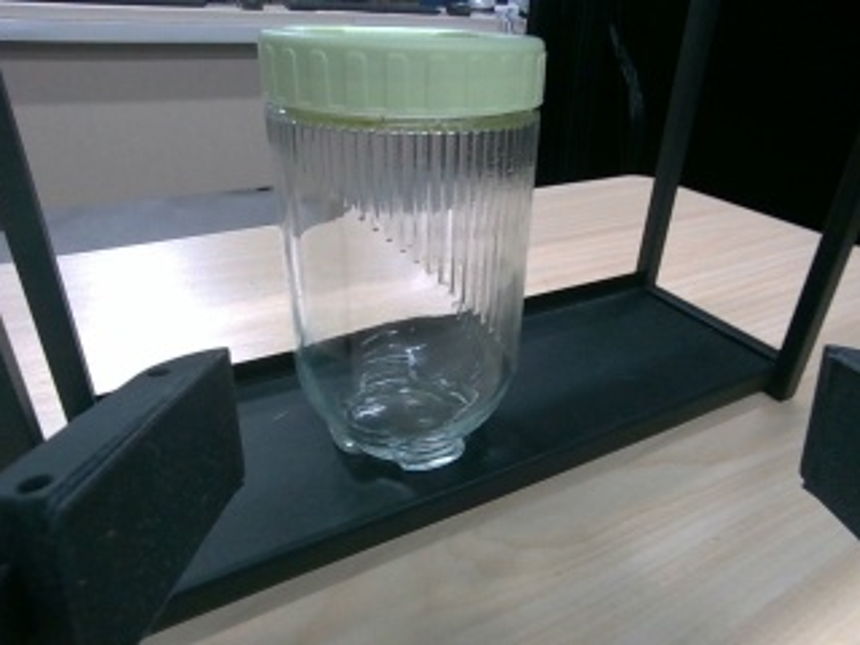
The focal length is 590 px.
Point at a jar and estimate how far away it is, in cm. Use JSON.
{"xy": [404, 119], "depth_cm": 13.8}
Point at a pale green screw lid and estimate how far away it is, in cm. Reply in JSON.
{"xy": [380, 73], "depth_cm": 13.3}
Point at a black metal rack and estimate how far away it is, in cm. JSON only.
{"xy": [632, 361], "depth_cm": 28.1}
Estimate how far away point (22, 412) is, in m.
0.11
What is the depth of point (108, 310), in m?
0.34
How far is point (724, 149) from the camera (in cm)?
104.2
